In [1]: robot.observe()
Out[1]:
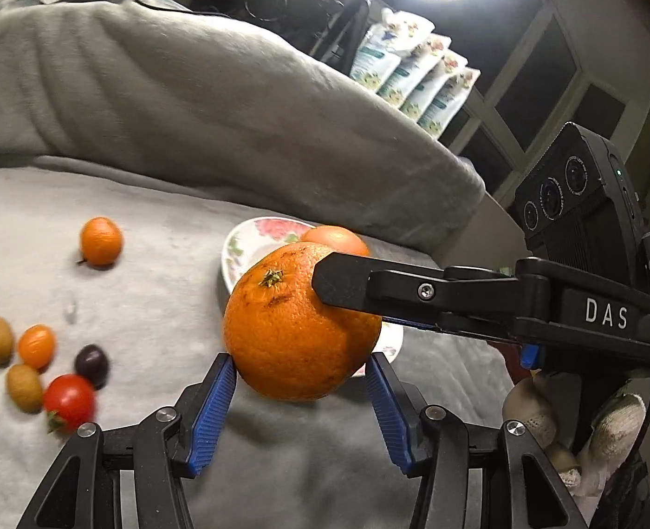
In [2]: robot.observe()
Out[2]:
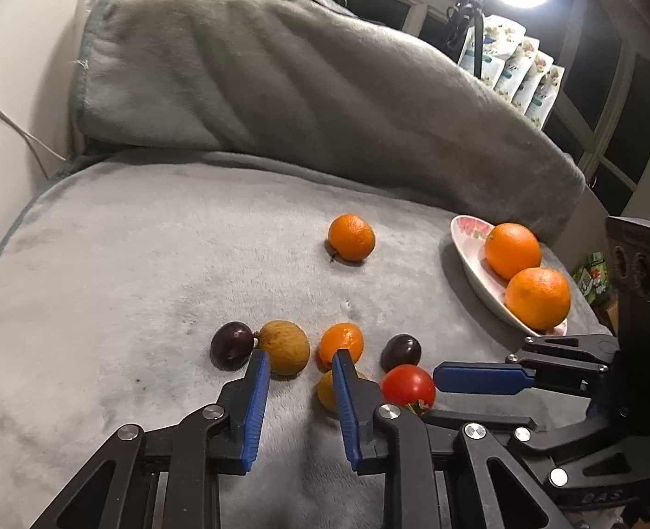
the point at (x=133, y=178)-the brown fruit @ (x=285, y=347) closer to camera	the brown fruit @ (x=285, y=347)
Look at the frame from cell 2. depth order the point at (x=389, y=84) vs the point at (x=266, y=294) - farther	the point at (x=389, y=84)
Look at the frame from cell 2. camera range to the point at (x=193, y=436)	6.0cm
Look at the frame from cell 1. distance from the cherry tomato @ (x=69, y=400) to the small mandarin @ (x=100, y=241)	11.8cm
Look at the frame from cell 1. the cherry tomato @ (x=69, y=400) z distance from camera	8.0cm
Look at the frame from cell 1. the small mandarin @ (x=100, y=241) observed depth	15.7cm
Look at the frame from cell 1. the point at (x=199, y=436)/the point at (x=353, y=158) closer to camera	the point at (x=199, y=436)
